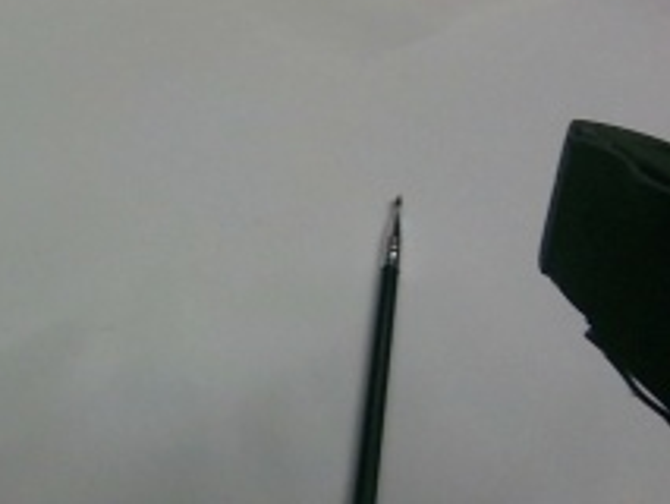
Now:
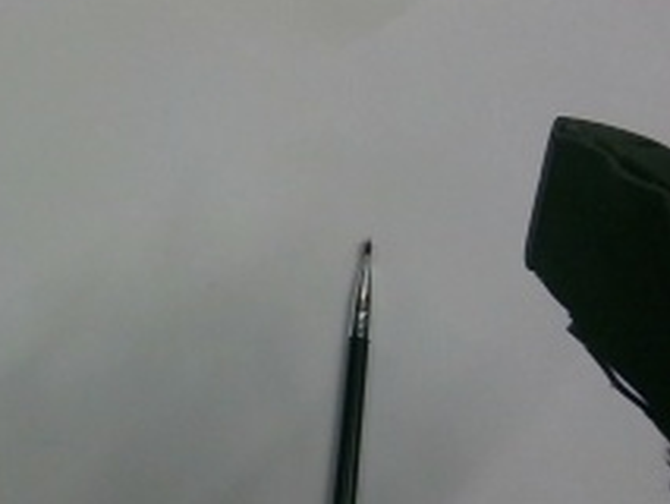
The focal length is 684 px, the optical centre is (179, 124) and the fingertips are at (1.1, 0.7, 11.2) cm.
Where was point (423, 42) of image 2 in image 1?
[446, 60]
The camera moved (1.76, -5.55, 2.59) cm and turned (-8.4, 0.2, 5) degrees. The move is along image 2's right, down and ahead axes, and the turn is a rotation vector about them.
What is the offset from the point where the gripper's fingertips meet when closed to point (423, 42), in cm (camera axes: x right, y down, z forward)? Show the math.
In image 1: (446, 60)
Lens distortion: small
Corrected for the turn = (446, 60) rotated by (8.4, -0.2, -5) degrees = (439, -67)
Disparity in y = -67 - 42 = -109 px
Pixels from centre = -67 - 124 = -191 px
Depth = (focal length * move down - pixels from centre * move ahead) / disparity = (684 * (-5.55) - (-191) * 2.59) / (-109) = (-3796.2 - (-494.69)) / (-109) = -3301.51 / (-109) = 30.3 cm
Right of the camera = (x - centre x) * depth / focal length = (423 - 179) * 30.3 / 684 = 10.8 cm
Down from the camera = (y - centre y) * depth / focal length = (42 - 124) * 30.3 / 684 = -3.6 cm
From the fingertips = (right, down, depth) - fingertips = (10.8, -3.6, 30.3) - (1.1, 0.7, 11.2) = (9.7, -4.3, 19.1) cm
Between the fingers? no
